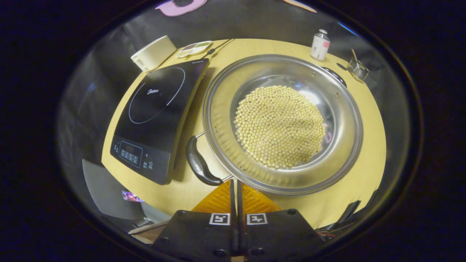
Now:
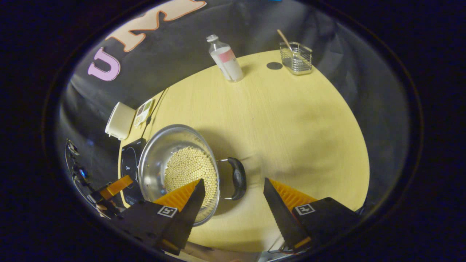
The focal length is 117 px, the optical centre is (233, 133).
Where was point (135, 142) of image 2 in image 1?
[189, 61]
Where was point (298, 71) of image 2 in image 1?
[358, 78]
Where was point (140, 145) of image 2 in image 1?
[199, 64]
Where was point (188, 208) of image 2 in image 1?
on the gripper
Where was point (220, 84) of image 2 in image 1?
[304, 56]
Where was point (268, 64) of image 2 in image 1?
[337, 63]
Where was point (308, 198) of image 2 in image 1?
on the gripper
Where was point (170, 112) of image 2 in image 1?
[246, 54]
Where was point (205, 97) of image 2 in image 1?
hidden
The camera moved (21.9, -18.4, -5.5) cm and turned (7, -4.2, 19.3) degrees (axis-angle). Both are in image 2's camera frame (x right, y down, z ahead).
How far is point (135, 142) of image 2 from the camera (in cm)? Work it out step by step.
Match in image 1: (189, 61)
Lens distortion: too large to triangulate
Estimated depth ≈ 34.8 cm
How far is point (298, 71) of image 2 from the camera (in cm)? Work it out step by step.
Match in image 1: (358, 78)
Lens distortion: too large to triangulate
Estimated depth ≈ 25.4 cm
